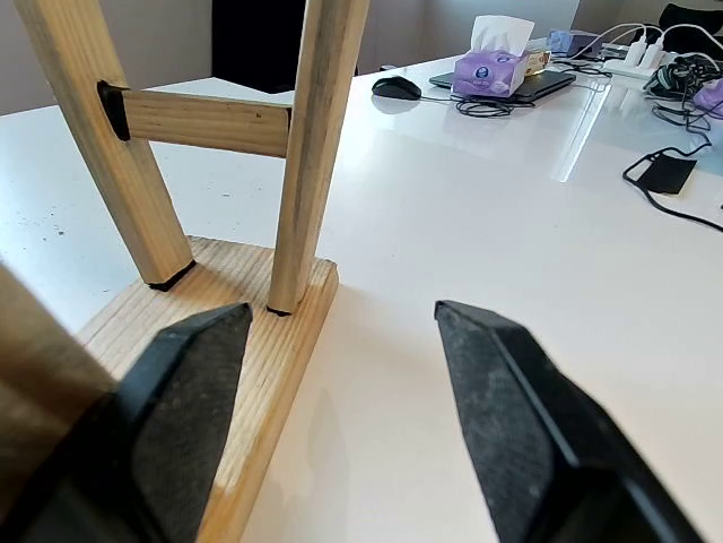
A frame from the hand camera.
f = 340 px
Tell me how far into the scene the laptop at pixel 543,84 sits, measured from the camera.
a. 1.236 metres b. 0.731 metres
b. 0.731 metres
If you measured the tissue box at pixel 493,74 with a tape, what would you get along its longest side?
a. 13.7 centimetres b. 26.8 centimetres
a. 13.7 centimetres
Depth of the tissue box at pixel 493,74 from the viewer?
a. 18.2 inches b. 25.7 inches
b. 25.7 inches
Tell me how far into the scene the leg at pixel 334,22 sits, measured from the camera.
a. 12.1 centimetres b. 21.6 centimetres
a. 12.1 centimetres
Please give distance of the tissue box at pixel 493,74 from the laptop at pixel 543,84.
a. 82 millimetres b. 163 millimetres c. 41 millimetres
b. 163 millimetres
